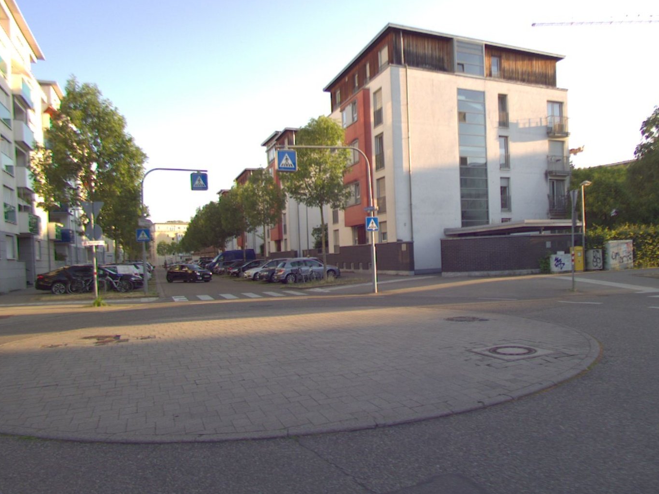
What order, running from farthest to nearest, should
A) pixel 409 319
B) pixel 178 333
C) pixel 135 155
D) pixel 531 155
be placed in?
pixel 531 155
pixel 135 155
pixel 409 319
pixel 178 333

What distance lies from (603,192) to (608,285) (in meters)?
14.1

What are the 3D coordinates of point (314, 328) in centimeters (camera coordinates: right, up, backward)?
(-27, -160, -973)

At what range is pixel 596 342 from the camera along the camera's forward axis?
22.7 ft

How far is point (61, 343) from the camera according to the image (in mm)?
9140

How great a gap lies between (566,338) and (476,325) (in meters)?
2.04

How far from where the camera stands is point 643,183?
2011 centimetres

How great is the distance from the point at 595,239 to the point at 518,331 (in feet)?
63.0

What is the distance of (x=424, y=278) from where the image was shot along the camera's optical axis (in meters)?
25.8

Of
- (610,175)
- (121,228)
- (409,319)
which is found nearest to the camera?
(409,319)

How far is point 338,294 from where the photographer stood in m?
21.5

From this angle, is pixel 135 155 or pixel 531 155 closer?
pixel 135 155

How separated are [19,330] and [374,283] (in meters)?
15.9

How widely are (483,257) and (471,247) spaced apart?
2.61 feet

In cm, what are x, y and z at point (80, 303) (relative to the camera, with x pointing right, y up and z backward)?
(-973, -218, -2006)

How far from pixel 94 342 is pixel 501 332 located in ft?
24.4

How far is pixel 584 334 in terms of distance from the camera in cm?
756

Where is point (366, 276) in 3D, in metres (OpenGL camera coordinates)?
(2.49, -1.87, -31.83)

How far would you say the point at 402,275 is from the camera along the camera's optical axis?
1126 inches

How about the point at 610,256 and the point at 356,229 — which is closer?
the point at 610,256

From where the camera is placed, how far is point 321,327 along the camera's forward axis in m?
9.86

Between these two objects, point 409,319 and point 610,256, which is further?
point 610,256

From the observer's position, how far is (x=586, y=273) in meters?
22.4
